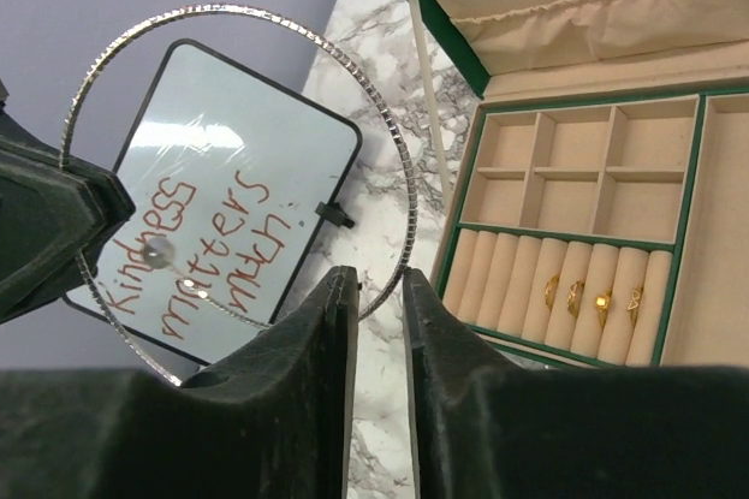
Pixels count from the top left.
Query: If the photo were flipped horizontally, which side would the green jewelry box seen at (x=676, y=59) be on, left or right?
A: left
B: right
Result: A
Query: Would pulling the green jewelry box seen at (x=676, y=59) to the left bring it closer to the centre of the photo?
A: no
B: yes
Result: B
